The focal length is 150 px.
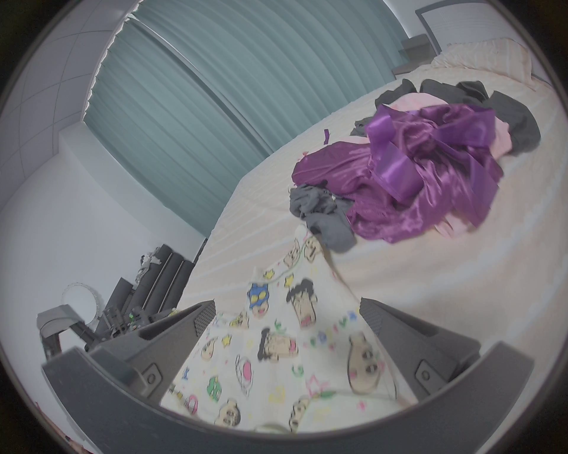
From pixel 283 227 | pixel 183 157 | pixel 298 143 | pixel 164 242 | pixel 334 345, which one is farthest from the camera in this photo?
pixel 164 242

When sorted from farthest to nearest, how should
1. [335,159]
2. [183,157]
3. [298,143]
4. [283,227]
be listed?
[183,157] → [298,143] → [283,227] → [335,159]

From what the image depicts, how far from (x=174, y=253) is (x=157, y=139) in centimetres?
139.4

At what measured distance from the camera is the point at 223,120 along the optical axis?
3.831 ft

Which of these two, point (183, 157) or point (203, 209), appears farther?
point (203, 209)

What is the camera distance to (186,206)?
6.035 feet

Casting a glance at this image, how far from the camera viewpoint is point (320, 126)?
0.760m

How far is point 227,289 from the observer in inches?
12.76

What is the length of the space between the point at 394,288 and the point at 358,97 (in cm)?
151.6

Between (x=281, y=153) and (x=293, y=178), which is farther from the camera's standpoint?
(x=281, y=153)

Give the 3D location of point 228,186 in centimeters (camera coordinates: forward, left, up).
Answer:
(165.0, 63.0, 46.9)

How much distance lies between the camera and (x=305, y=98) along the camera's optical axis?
3.333 feet

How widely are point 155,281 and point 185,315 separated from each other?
2.029 m

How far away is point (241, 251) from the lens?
39.6 centimetres

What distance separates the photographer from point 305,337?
13.9 cm

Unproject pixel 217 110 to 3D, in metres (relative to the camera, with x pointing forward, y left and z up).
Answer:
(1.097, 0.590, 1.052)

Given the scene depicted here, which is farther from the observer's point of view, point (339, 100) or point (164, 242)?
point (164, 242)

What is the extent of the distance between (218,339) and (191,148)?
1.739 metres

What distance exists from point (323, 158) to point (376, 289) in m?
0.252

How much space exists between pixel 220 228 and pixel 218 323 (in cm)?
49.7

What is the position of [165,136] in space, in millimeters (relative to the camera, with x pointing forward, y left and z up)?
(1214, 1258, 968)

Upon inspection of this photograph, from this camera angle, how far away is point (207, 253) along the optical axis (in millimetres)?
599

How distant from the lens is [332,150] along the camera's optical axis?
0.881 feet
